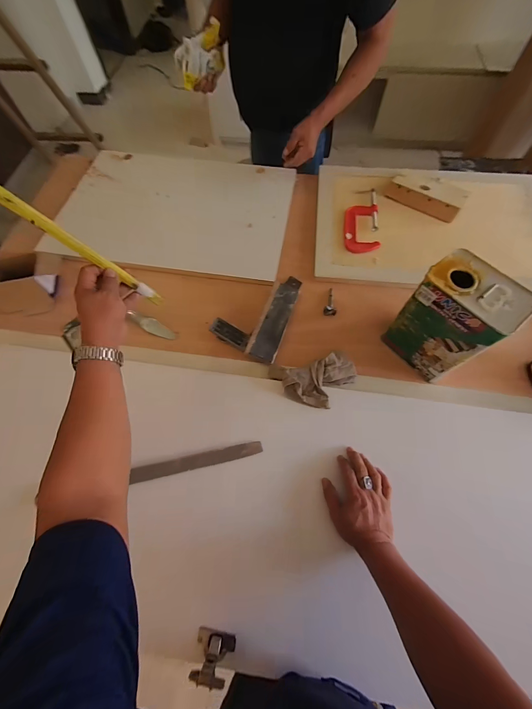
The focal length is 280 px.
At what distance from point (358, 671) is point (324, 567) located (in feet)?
0.429

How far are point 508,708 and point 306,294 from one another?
0.686 m

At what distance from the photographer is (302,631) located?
1.519 feet

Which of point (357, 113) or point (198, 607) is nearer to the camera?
point (198, 607)

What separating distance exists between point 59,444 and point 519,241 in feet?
3.621

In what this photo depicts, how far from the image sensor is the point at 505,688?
26.5cm

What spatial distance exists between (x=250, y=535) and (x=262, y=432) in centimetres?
18.6

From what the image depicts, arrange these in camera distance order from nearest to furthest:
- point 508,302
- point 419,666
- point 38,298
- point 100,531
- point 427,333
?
point 100,531 → point 419,666 → point 508,302 → point 427,333 → point 38,298

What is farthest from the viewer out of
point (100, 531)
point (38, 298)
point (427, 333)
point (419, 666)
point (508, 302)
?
point (38, 298)

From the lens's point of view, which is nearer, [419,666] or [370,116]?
[419,666]

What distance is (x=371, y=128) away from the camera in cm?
215.4

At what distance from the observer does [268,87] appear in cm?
106.2

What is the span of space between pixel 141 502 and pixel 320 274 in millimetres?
644

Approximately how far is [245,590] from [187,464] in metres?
0.236

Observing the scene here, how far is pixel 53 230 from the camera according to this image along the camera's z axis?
0.379 metres

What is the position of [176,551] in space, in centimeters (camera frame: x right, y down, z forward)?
(-14.9, 33.0, 47.1)

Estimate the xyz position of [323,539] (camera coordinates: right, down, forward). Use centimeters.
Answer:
(10.6, 33.9, 51.6)

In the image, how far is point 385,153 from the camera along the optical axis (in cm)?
221.8

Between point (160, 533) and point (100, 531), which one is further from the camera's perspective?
point (160, 533)

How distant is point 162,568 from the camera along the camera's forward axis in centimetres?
45.3

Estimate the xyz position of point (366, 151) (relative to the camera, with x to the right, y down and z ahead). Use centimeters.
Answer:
(81.1, -163.4, 226.1)

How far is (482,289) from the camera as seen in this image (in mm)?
467

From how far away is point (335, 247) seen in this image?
77.4cm
